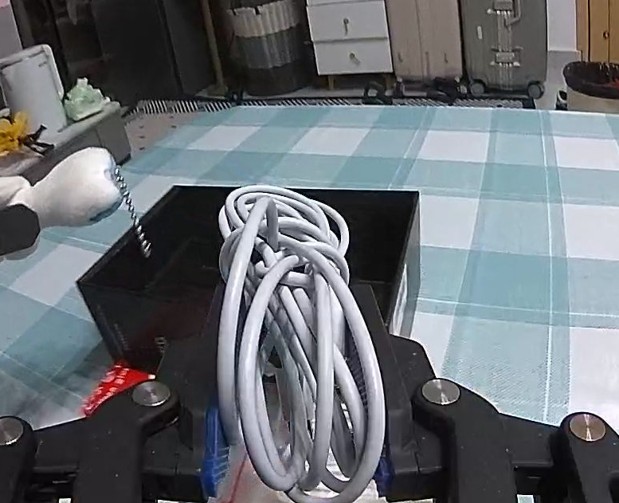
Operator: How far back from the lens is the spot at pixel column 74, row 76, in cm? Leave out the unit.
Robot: 270.2
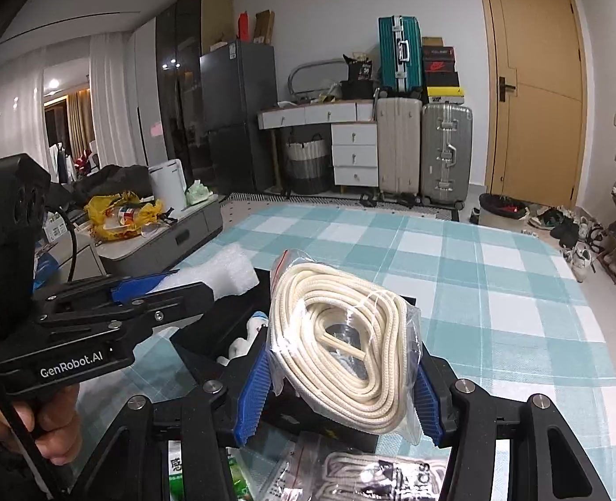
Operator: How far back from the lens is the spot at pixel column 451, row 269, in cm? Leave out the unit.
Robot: 36.6
